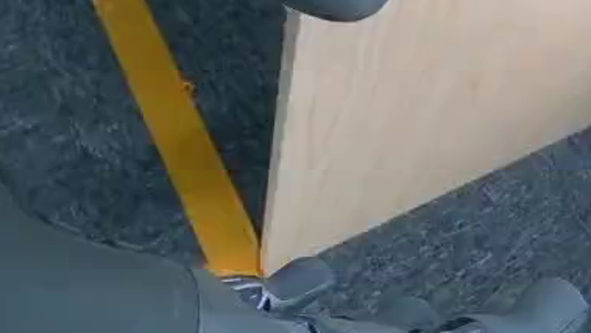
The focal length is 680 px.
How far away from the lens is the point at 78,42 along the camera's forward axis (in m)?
0.863

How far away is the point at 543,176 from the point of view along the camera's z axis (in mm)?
850

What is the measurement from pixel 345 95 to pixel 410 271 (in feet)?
1.178

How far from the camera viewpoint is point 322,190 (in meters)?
0.613

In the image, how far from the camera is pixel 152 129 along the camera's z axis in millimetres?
826

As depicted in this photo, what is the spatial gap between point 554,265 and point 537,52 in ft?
1.095

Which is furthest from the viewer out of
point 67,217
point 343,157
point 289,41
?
point 67,217

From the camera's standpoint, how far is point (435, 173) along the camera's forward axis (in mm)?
735

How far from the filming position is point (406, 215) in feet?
2.639

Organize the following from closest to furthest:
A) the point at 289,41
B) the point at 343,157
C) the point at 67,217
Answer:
the point at 289,41 → the point at 343,157 → the point at 67,217

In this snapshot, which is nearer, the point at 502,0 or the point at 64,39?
the point at 502,0

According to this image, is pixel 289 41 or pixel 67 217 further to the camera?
pixel 67 217

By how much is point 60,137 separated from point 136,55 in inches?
5.42

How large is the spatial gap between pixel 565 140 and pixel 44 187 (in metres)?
0.642

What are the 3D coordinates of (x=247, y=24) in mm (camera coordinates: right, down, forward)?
(-62, -190, 908)

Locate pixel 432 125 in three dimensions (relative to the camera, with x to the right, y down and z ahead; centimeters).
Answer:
(12.6, -3.8, 60.9)

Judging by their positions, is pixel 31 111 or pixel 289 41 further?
pixel 31 111

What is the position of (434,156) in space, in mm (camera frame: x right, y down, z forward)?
(143, -10, 684)

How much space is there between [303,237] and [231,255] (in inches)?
4.22

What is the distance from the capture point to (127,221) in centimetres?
77.6

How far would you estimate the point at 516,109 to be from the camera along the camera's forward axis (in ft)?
2.236

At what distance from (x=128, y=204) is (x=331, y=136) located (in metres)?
0.341

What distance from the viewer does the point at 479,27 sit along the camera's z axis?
1.562 ft
